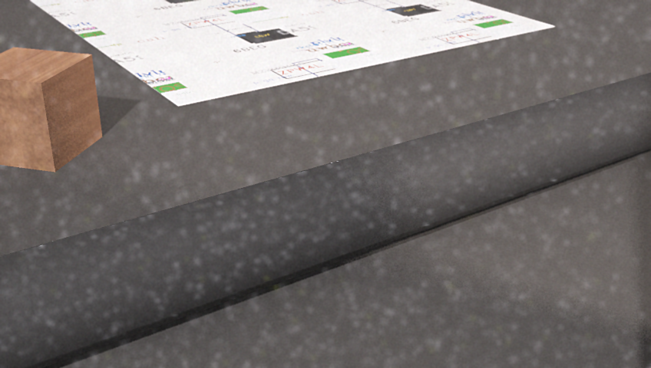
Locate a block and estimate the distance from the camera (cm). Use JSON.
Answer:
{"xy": [46, 107], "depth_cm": 25.1}

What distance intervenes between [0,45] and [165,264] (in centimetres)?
25.7

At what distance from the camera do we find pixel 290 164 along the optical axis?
0.27 meters

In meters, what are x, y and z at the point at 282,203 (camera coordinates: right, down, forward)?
(-0.010, 0.005, 0.190)

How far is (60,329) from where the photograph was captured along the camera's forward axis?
0.16 meters

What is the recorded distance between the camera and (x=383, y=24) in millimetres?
420

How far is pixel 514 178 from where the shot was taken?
0.23 metres

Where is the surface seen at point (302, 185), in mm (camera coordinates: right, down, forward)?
(-5, 0, 195)

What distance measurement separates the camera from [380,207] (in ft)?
0.66

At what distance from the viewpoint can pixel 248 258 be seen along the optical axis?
0.600ft

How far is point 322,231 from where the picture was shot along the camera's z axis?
0.633 feet

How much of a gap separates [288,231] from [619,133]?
119 millimetres

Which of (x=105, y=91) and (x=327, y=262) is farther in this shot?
(x=105, y=91)

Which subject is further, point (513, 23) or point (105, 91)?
point (513, 23)

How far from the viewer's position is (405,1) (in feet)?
1.52

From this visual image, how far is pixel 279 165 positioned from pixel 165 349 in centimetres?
9.8

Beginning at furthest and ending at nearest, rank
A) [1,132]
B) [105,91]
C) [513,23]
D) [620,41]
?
[513,23] → [620,41] → [105,91] → [1,132]

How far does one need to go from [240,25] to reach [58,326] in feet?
0.91
